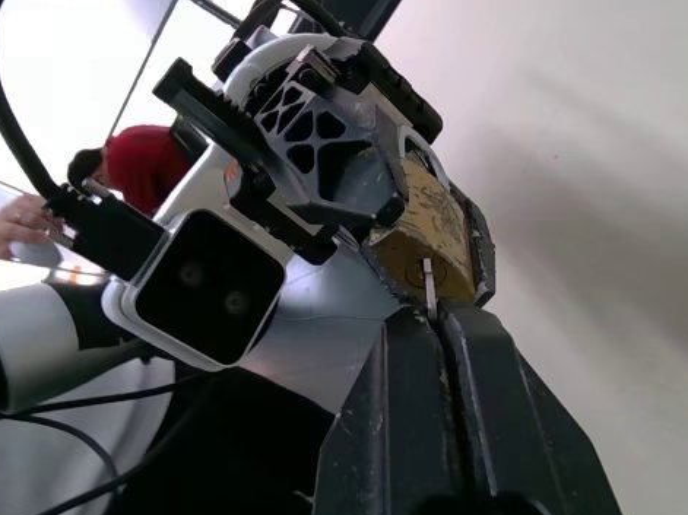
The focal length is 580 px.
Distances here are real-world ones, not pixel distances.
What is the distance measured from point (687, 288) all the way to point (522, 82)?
0.20 m

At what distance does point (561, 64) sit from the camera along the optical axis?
339mm

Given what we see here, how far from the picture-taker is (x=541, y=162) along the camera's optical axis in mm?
323

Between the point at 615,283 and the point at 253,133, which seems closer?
the point at 253,133

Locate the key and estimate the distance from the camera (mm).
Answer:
(428, 283), 105 mm

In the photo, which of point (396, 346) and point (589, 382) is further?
point (589, 382)

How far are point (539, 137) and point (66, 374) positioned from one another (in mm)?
288

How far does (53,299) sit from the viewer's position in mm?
297

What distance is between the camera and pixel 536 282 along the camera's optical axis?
0.925ft

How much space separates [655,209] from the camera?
9.47 inches

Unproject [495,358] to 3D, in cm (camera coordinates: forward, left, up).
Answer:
(6.9, -1.9, -1.2)

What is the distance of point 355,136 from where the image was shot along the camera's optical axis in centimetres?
11.2

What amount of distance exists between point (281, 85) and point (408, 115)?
0.142ft

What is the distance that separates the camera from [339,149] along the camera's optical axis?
11.6 centimetres

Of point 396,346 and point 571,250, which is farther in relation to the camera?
point 571,250

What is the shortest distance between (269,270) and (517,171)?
197 mm

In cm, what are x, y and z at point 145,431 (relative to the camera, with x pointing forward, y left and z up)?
(64.1, 21.9, -19.2)

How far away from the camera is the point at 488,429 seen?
0.06 metres
